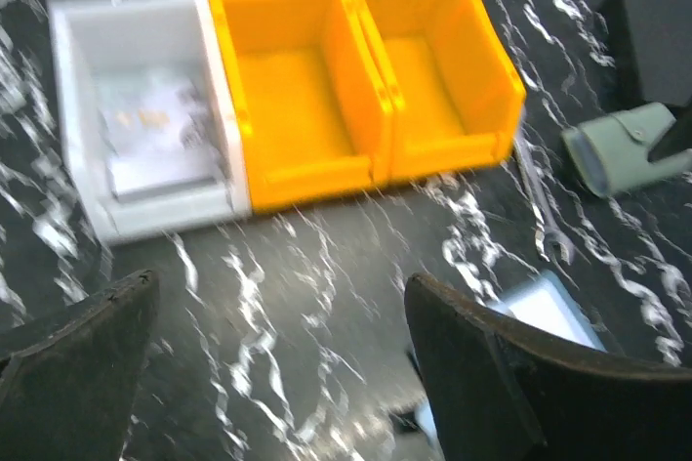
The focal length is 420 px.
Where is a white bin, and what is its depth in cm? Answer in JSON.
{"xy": [132, 45], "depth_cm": 35.8}
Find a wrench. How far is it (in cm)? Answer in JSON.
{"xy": [551, 236], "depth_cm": 40.0}
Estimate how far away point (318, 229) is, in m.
0.386
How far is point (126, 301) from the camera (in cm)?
12.1
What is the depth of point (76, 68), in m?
0.333
